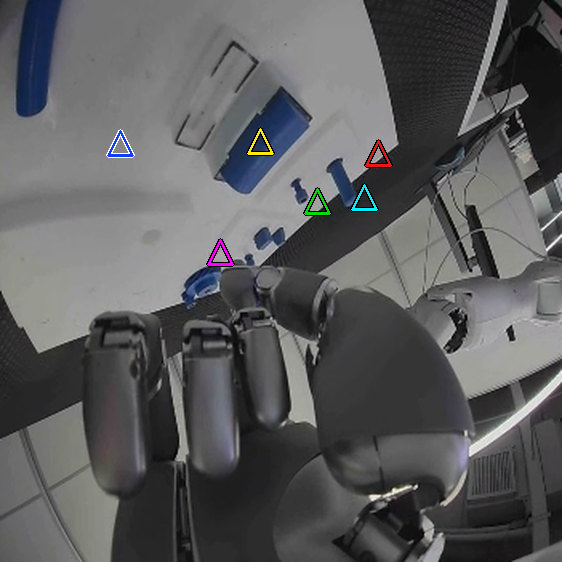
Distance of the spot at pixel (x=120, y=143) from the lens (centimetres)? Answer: ~9.4 centimeters.
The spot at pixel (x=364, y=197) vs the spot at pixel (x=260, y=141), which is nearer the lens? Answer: The spot at pixel (x=260, y=141).
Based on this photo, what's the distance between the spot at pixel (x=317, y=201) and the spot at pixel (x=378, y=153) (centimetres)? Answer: ~10.6 centimeters.
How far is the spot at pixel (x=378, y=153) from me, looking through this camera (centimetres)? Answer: ~26.8 centimeters.
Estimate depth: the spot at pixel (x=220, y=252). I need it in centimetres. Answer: ~28.7 centimeters.
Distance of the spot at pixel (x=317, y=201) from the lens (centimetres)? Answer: ~30.9 centimeters.
